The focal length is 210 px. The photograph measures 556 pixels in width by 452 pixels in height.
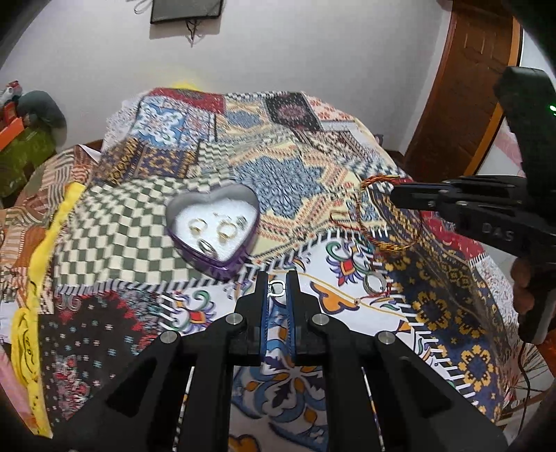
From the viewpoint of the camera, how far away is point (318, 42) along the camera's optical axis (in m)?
1.01

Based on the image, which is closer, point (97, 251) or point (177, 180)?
point (97, 251)

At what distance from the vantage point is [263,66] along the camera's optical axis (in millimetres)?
1076

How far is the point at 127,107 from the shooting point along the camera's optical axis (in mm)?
376

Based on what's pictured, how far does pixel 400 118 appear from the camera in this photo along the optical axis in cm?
164.9

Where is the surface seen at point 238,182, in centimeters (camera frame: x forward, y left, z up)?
(27.7, 5.4, 5.5)

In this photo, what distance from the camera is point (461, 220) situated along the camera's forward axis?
9.0 centimetres

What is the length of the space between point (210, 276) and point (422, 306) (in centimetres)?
20.0

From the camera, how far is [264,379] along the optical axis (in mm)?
112

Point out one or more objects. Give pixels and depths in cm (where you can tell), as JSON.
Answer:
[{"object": "small silver ring", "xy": [276, 289]}, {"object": "patchwork bedspread", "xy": [139, 226], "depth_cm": 21.2}]

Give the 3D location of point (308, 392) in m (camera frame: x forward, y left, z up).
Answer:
(0.099, -0.018, -0.102)

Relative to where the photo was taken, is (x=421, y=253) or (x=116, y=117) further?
(x=116, y=117)

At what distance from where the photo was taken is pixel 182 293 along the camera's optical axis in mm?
177

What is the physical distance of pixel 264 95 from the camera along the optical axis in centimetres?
67.7

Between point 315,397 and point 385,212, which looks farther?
point 385,212

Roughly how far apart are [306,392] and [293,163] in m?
0.30

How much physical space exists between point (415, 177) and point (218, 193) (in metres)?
2.15

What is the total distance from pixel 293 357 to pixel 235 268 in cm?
13.5
